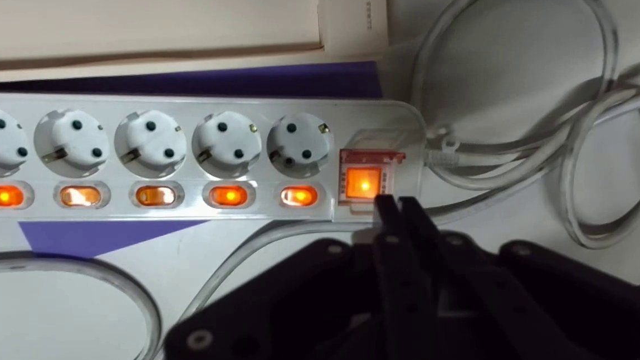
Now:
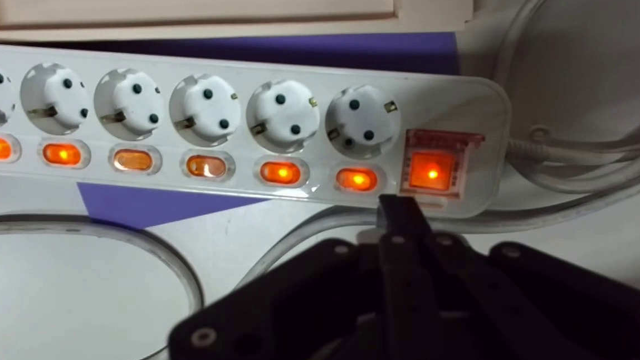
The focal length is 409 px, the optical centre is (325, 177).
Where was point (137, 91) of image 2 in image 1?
[77, 127]
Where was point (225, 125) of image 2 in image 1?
[170, 154]
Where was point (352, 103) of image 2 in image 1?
[289, 126]
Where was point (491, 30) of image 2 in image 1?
[405, 54]
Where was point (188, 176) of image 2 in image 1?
[138, 206]
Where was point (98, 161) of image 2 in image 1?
[43, 199]
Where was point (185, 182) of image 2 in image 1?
[135, 212]
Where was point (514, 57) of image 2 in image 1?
[425, 77]
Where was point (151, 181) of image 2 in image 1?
[100, 214]
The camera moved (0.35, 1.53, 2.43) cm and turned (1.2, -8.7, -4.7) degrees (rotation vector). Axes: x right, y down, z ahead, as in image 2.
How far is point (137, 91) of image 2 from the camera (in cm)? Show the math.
Same point in image 1: (77, 127)
Lens distortion: small
Without the rotation = (77, 127) rotated by (-1.2, 8.7, 4.7) degrees = (160, 123)
Parallax in y = 123 - 91 = 32 px
Pixels from centre = 123 - 177 = -54 px
Depth = (focal length · move down - pixels from centre · move ahead) / parallax = (409 · 1.53 - (-54) · 2.43) / 32 = (625.77 - (-131.22)) / 32 = 756.99 / 32 = 23.7 cm
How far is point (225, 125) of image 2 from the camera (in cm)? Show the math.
Same point in image 1: (170, 154)
Lens distortion: small
Without the rotation = (170, 154) rotated by (-1.2, 8.7, 4.7) degrees = (240, 154)
Parallax in y = 154 - 125 = 29 px
Pixels from centre = 154 - 177 = -23 px
Depth = (focal length · move down - pixels from centre · move ahead) / parallax = (409 · 1.53 - (-23) · 2.43) / 29 = (625.77 - (-55.89)) / 29 = 681.66 / 29 = 23.5 cm
